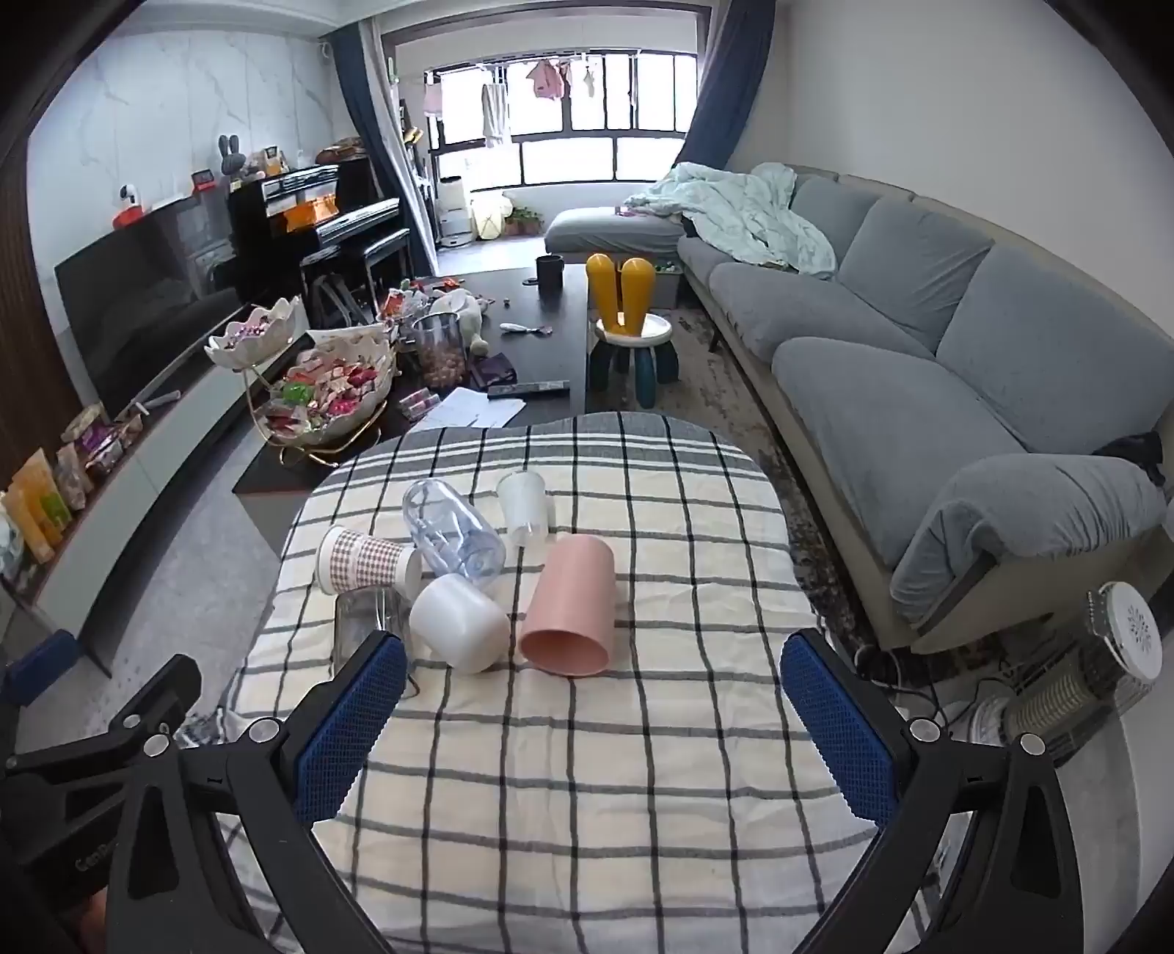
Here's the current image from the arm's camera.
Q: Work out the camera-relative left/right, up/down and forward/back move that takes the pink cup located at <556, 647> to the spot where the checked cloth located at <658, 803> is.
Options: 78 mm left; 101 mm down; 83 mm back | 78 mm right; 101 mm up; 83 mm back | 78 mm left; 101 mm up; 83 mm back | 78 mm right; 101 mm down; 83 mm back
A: 78 mm right; 101 mm down; 83 mm back
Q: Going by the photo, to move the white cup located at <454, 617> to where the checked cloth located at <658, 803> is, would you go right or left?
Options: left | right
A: right
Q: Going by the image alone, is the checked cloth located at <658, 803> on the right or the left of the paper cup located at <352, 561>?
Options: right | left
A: right
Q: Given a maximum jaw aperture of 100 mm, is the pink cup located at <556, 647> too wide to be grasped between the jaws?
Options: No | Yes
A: No
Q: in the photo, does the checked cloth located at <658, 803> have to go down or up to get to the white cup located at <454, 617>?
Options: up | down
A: up
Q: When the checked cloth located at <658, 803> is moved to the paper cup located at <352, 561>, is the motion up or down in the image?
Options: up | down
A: up
